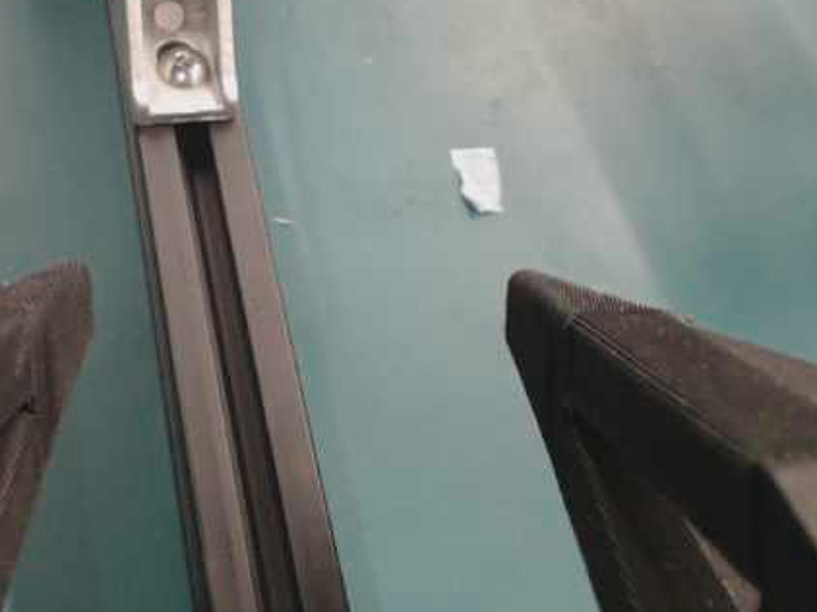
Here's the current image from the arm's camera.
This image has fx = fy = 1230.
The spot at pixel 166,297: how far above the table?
Around 36 millimetres
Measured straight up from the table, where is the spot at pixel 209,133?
Around 35 millimetres
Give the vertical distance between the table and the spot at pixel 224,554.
Around 36 millimetres
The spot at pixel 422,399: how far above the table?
Around 0 millimetres
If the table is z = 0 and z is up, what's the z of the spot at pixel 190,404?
Around 36 millimetres
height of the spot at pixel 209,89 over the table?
Around 40 millimetres
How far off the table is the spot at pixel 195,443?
Around 36 millimetres
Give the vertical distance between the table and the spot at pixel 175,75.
Around 40 millimetres
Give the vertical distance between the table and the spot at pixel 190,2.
Around 45 millimetres
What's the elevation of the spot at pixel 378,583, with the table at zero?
Around 0 millimetres
